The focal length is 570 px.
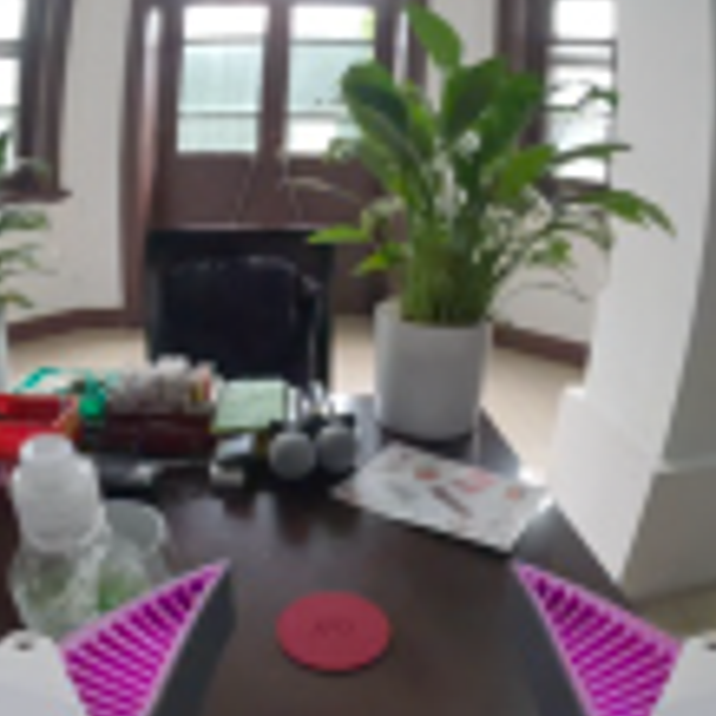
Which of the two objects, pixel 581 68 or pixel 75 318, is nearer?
pixel 581 68

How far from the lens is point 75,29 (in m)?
2.790

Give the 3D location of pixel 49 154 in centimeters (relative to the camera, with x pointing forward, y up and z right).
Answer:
(298.2, 123.2, -189.3)

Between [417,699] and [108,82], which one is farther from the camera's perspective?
[108,82]

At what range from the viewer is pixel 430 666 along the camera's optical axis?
390mm

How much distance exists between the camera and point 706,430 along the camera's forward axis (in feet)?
3.966

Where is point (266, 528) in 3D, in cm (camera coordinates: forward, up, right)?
(55.7, -17.2, -9.3)

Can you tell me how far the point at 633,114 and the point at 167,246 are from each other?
1.192m

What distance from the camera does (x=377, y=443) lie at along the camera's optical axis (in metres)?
0.748

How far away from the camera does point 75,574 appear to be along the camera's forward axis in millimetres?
209

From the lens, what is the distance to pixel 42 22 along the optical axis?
271.1 centimetres

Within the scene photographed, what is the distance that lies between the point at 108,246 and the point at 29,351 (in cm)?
81.7

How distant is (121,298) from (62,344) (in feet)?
1.615

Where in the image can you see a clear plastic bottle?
(55, 502)

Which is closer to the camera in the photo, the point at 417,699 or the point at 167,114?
the point at 417,699

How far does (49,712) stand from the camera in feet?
0.227

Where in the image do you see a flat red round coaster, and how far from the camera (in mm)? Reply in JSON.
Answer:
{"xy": [331, 633], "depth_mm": 419}

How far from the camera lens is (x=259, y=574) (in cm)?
48.8

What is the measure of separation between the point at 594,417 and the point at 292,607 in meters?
1.252
